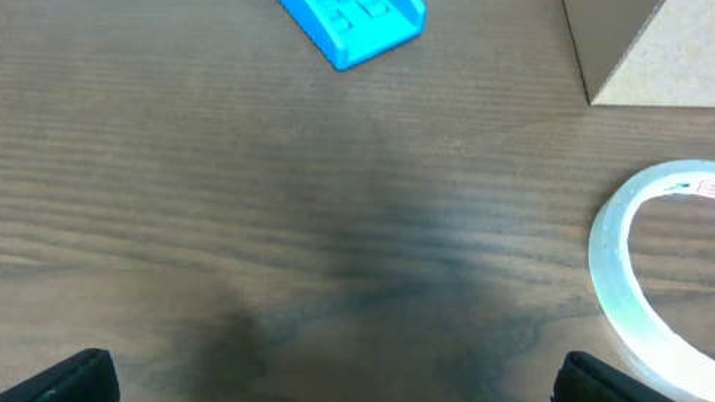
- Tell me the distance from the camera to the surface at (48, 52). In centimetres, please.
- About 23.7 cm.
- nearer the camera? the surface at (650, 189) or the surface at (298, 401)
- It's the surface at (298, 401).
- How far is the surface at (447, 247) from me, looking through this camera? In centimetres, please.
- 19.1 cm.
